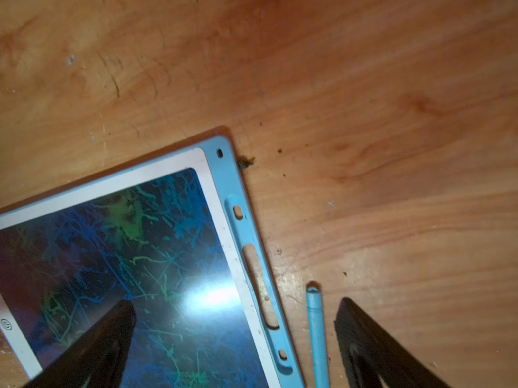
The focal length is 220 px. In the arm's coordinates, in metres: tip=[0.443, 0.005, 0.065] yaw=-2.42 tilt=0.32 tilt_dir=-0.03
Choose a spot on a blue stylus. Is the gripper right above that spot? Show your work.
Blue stylus: at (313, 296)
Going straight down, the gripper lands at: (254, 256)
Gap right in the image ≈ 0.036 m
Gap up in the image ≈ -0.020 m
Image right, in the arm's axes = (cos(yaw), sin(yaw)) = (cos(-2.42), sin(-2.42)) = (-0.751, -0.661)
Image up, in the arm's axes = (-sin(yaw), cos(yaw)) = (0.661, -0.751)
Move = gap right × image right + gap up × image up = 0.036 × (-0.751, -0.661) + (-0.020) × (0.661, -0.751) = (-0.040, -0.009) m
Goal = tip + move = (0.443, 0.005) + (-0.040, -0.009) = (0.403, -0.004) m
Distance to move = √((-0.040)² + (-0.009)²) = 0.041 m
Lined up (within 0.02 m)? 0.041 ≥ 0.02, so no
